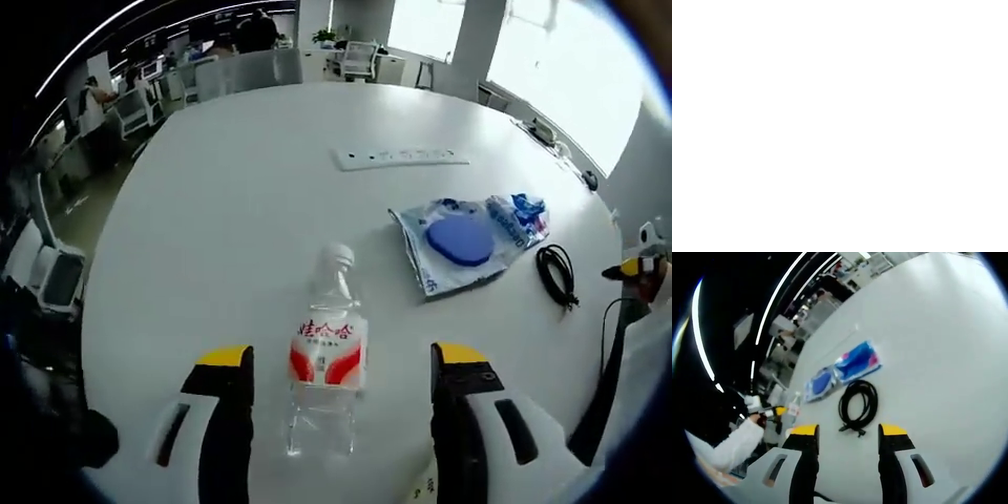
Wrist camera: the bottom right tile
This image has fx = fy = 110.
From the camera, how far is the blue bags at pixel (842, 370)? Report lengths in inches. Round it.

12 inches.

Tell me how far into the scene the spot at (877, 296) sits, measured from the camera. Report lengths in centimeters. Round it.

43 centimeters.

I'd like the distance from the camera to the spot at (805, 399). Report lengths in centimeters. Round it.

44 centimeters.

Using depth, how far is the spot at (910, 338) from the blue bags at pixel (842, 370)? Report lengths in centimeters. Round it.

20 centimeters.

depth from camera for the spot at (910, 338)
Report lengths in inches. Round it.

8 inches.

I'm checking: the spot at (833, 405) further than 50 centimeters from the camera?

No.

